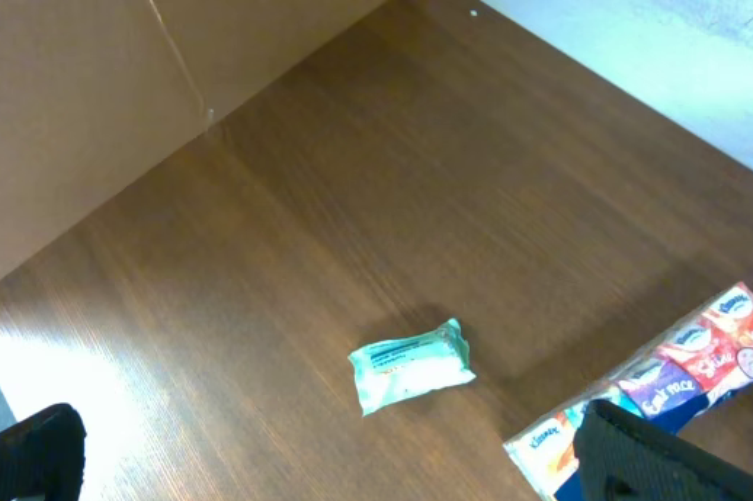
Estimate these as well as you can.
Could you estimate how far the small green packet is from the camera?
Seen from the camera, the small green packet lies at a depth of 45.1cm.

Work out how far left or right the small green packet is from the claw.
Seen from the wrist camera, the small green packet is offset from the fingertips by 5.6cm to the right.

